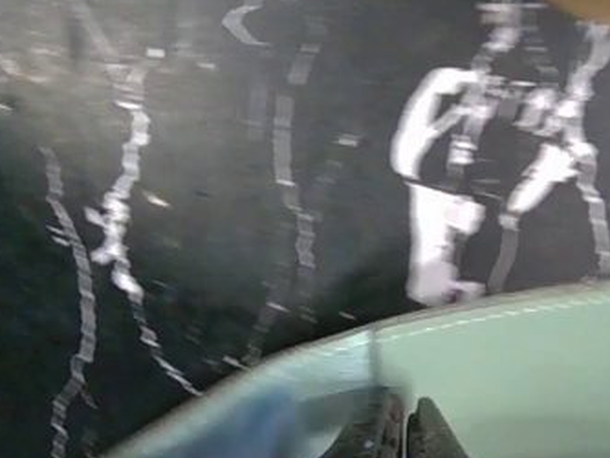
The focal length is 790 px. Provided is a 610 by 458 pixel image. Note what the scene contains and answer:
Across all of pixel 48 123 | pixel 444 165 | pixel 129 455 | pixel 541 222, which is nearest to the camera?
pixel 48 123

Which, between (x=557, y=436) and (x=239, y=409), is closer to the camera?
(x=239, y=409)

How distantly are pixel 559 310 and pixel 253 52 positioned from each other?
0.231 feet

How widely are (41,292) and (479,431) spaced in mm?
88

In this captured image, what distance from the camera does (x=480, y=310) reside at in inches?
5.57

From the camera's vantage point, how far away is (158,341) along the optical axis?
0.12m

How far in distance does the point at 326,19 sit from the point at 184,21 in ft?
0.07

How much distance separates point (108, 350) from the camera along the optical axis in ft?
0.38

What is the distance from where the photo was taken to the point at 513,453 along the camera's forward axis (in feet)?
0.51

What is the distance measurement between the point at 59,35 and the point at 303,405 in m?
0.07

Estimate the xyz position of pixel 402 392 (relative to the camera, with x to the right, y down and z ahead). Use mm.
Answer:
(18, 30, 144)

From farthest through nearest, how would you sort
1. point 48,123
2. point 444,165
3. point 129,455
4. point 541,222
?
point 541,222
point 444,165
point 129,455
point 48,123

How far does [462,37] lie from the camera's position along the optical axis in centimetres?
13.4

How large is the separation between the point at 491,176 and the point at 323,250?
4.1cm

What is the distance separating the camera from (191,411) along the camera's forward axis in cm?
12.6

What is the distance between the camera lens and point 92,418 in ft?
0.39

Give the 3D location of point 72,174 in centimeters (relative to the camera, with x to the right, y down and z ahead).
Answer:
(-2.8, -0.6, 10.4)

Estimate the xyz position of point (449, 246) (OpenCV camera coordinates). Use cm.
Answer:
(2.9, 0.3, 15.3)

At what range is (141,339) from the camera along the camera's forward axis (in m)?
0.12

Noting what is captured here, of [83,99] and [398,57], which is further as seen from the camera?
[398,57]

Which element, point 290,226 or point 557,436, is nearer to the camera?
point 290,226

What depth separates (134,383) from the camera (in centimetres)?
12.2

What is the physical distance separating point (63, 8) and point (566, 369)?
0.345ft
